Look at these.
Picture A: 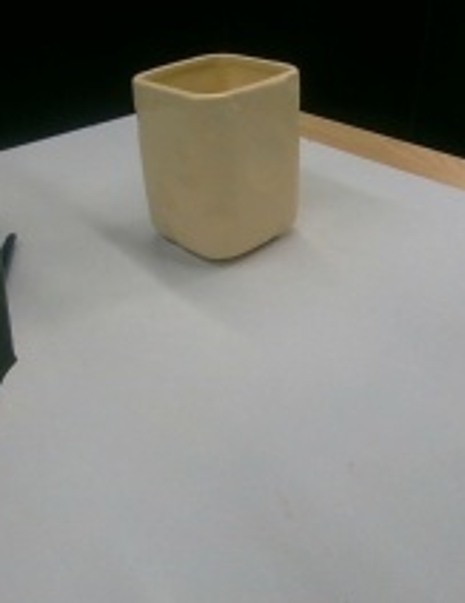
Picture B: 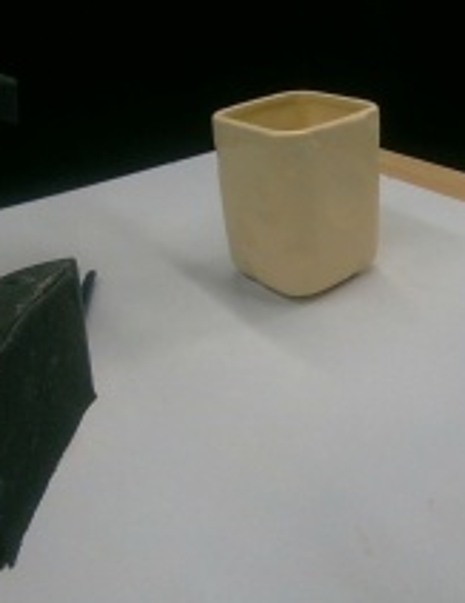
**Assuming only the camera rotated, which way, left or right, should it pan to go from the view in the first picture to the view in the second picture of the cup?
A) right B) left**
B

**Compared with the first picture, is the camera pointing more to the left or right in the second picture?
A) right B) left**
B

